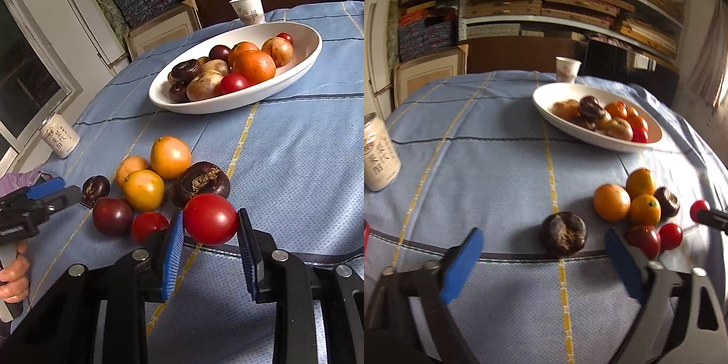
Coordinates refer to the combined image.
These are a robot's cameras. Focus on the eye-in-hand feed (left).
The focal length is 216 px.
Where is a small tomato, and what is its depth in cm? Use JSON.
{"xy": [147, 225], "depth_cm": 14.9}
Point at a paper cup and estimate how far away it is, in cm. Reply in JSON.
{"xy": [247, 9], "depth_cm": 38.7}
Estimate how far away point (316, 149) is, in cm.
16.3
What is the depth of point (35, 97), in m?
1.037
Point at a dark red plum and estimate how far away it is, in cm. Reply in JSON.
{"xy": [112, 215], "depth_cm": 16.5}
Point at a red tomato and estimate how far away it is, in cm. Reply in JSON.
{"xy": [210, 218], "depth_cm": 11.0}
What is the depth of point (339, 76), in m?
0.209
